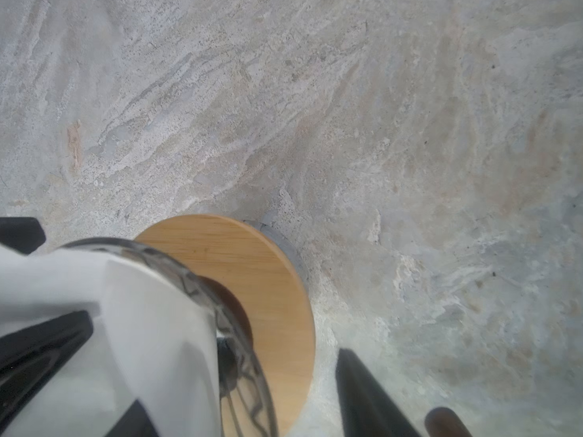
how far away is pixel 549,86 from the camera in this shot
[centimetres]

Approximately 20.1 cm

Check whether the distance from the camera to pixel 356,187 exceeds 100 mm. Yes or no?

Yes

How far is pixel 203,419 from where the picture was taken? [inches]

Approximately 2.9 in

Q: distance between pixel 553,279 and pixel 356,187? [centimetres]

Approximately 14.4 cm

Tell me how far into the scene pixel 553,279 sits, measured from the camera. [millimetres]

Approximately 207 mm

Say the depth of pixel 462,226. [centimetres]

Approximately 21.3 cm

